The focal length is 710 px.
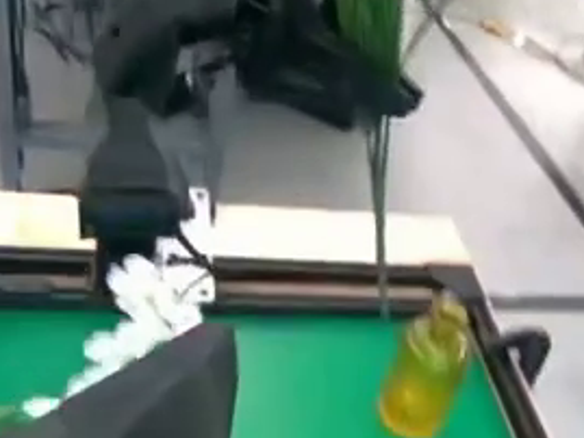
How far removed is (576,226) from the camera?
2.541m

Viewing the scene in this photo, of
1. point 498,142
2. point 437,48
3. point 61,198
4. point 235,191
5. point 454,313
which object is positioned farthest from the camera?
point 437,48

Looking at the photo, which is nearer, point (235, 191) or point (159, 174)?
point (159, 174)

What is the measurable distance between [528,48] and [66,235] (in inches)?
148.04

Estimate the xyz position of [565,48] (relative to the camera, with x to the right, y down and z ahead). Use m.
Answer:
(1.602, -0.997, 4.029)

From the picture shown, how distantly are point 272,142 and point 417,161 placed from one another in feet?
1.881

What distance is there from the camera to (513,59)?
3809 millimetres

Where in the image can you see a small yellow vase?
[424,376]

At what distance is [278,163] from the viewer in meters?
2.622

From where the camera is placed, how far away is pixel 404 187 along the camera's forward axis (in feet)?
8.465

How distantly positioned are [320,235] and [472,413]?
0.920 ft

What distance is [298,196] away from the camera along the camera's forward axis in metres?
2.463

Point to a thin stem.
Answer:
(381,211)

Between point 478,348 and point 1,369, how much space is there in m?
0.458

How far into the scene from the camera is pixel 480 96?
11.115 feet

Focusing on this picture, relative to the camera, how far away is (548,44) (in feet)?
13.297

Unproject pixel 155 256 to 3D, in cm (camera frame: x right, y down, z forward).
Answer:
(-12.0, 3.4, 64.6)

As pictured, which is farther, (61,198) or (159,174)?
(61,198)

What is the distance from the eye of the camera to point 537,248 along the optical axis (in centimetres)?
237.8
